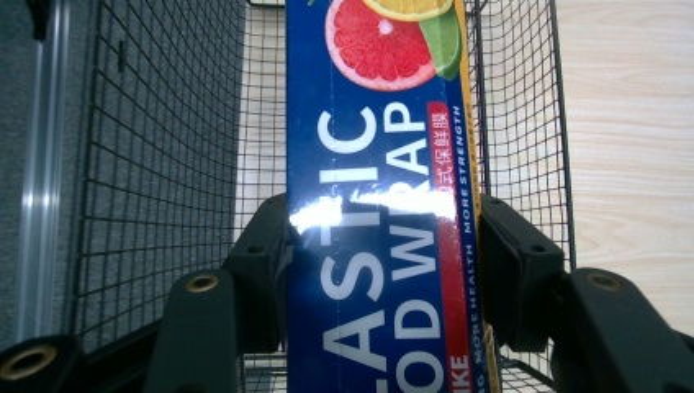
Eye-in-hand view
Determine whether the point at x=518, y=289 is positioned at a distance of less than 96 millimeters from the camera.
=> Yes.
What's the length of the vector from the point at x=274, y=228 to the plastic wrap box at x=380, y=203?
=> Roughly 24 millimeters.
